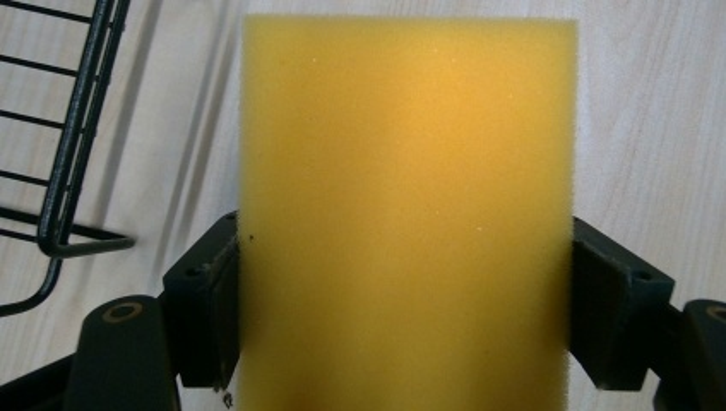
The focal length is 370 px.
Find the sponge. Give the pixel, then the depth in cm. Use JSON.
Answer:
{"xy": [408, 213], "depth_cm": 7.3}

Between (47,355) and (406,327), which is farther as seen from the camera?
(47,355)

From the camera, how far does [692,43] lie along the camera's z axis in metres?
0.146

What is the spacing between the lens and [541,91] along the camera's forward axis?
0.236 ft

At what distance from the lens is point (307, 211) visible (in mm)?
73

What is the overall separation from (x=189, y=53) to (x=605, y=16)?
0.552 ft

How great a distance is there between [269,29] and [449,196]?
0.047 metres

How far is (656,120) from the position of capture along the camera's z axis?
145 mm

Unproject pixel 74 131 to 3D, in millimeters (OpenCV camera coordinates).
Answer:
(-81, -21, 104)

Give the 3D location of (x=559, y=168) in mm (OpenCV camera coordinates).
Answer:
(39, -7, 74)

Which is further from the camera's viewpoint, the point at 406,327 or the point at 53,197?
the point at 53,197

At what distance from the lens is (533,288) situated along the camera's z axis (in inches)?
3.00

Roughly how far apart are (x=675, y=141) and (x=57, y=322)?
0.252m

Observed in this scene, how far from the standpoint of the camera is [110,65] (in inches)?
5.87

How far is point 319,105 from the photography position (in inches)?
2.80

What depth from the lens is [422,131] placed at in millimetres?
71

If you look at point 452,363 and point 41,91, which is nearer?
point 452,363

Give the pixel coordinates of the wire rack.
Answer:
[65, 172]
